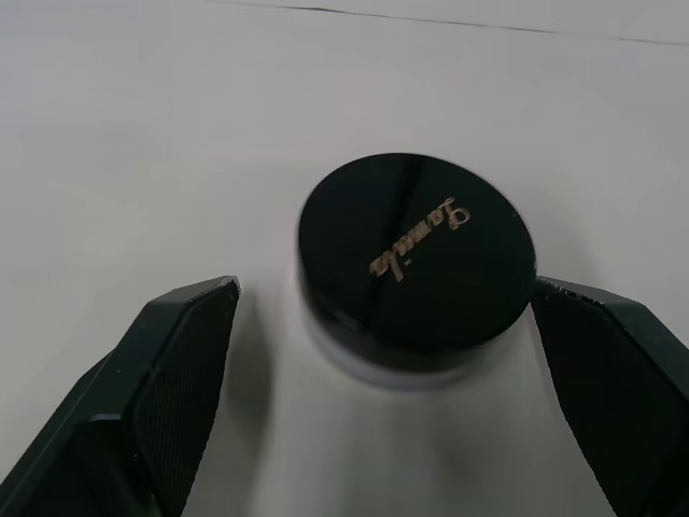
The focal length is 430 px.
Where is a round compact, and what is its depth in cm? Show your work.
Position in the image: (417, 255)
Edges: (339, 168), (479, 345)
Size in the image = √((479 - 339)² + (345 - 168)²) = 226 px
Actual size ≈ 5.0 cm
Depth = focal length × actual size / size in the image = 430 × 5.0 / 226 = 9.5 cm
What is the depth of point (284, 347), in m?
0.10
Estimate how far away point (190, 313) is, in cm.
7.1
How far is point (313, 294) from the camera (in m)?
0.09
